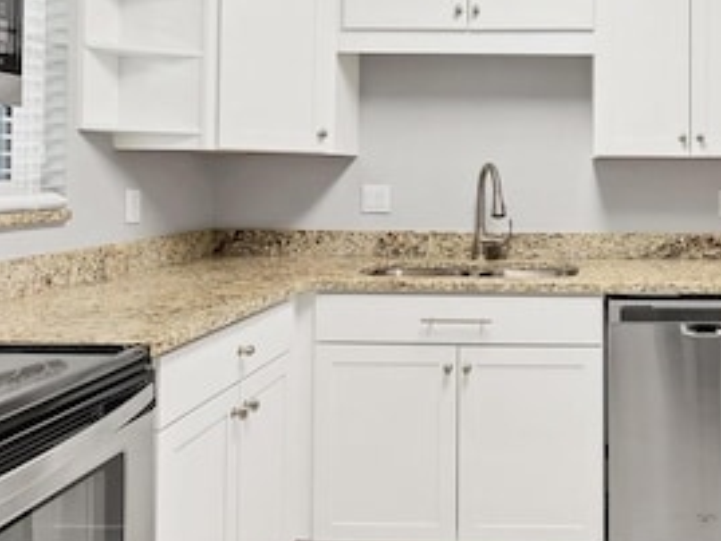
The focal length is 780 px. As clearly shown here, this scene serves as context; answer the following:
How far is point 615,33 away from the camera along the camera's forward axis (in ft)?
8.90

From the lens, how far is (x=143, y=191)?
2.97 meters

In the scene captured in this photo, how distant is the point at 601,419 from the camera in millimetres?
2452

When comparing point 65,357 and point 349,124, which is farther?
point 349,124

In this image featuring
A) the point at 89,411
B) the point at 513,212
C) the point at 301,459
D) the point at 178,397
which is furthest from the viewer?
the point at 513,212

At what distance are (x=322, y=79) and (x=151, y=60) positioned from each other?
571 mm

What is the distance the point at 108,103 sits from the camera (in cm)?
280

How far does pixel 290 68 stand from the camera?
2895 mm

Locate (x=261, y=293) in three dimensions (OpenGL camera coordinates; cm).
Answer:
(-25, -5, -230)

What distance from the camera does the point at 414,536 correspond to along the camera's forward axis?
2635 millimetres

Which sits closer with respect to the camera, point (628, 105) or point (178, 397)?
point (178, 397)

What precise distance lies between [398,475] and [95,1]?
1.82m

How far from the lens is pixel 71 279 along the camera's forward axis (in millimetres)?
2576

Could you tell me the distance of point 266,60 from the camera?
2861 millimetres

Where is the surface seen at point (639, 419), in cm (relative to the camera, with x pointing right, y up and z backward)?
(87, -47, -241)

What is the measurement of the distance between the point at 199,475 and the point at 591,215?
1.78 m

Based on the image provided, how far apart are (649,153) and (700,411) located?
95 cm

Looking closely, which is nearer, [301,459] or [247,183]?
[301,459]

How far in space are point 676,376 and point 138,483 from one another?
1531 mm

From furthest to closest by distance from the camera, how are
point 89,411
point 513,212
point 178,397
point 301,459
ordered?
1. point 513,212
2. point 301,459
3. point 178,397
4. point 89,411

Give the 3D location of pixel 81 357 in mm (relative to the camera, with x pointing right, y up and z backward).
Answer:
(-482, -144, -1623)

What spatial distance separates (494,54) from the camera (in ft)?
9.65

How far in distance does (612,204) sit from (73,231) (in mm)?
1884
